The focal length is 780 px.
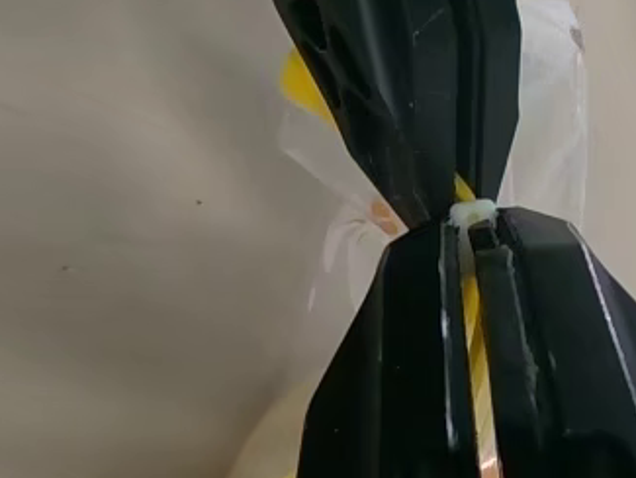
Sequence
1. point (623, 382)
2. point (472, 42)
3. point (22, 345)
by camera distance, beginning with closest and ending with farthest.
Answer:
point (623, 382) → point (472, 42) → point (22, 345)

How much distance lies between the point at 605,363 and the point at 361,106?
5.3 cm

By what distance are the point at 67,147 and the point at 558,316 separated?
5.61 inches

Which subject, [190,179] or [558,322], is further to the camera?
[190,179]

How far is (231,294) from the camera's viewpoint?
20.8 centimetres

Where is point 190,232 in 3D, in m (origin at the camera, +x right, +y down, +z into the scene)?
(-0.032, -0.002, 0.202)

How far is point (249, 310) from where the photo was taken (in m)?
0.21

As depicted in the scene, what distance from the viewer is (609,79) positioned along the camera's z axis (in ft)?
1.20

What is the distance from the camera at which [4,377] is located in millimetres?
168

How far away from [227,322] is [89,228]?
0.04 metres

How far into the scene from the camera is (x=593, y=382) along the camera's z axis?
6.2cm

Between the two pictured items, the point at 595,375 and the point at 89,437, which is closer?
the point at 595,375

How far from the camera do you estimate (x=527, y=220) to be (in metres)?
0.08

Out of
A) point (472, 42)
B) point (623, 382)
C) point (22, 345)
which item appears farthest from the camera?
point (22, 345)

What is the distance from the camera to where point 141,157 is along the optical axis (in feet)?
0.64

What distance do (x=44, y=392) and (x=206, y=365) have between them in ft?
0.13

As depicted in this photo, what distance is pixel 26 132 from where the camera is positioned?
0.581 ft

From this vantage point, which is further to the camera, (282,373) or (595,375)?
(282,373)

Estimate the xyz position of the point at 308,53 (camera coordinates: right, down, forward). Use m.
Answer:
(-0.001, -0.026, 0.109)

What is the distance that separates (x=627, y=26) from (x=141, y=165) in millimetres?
299

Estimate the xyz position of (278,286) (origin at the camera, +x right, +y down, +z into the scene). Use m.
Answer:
(-0.010, 0.013, 0.217)

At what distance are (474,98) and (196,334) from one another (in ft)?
0.40

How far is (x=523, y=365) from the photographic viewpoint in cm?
6.7
